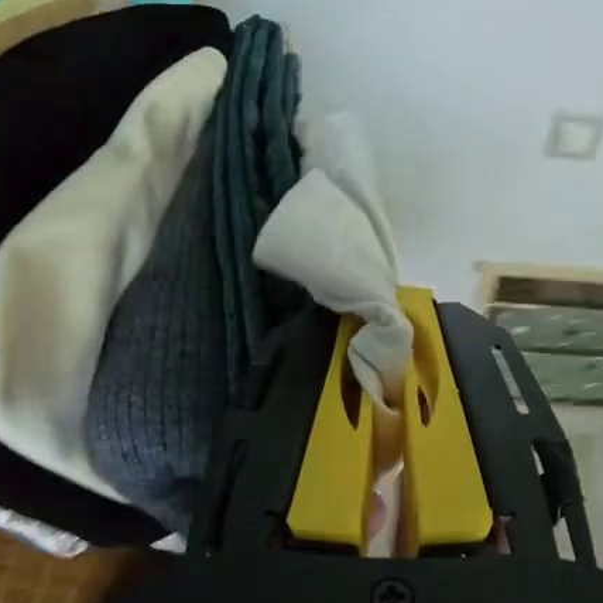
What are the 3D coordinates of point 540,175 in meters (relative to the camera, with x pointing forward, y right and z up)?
(1.005, 0.703, 0.383)

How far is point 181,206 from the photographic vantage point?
0.263 metres

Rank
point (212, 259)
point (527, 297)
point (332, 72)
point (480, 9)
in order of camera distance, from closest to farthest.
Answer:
point (212, 259) → point (480, 9) → point (332, 72) → point (527, 297)

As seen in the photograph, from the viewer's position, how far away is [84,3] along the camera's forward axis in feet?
1.219

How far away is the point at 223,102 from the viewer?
31.8 cm

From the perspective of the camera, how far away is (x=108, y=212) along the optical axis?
223 mm

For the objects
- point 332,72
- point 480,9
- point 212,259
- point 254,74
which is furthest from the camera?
point 332,72

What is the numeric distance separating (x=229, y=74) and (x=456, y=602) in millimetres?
400

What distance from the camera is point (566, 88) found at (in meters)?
0.771

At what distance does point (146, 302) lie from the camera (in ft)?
0.711

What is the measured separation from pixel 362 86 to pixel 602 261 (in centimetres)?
105.4

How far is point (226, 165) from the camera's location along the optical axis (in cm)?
27.8

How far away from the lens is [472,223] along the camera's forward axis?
1237 mm

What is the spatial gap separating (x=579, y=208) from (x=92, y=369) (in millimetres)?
1343

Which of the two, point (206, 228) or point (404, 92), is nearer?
point (206, 228)

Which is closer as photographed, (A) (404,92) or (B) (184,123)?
(B) (184,123)

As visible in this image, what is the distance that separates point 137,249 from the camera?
0.241 m

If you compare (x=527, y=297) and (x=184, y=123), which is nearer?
(x=184, y=123)

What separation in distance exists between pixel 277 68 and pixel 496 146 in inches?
35.07

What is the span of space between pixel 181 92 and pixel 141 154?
0.078 metres

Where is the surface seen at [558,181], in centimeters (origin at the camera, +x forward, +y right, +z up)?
(99.6, 76.5, 37.0)

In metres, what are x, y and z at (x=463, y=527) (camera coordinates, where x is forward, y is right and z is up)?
(0.059, 0.027, -0.040)

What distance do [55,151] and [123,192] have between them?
0.072 meters
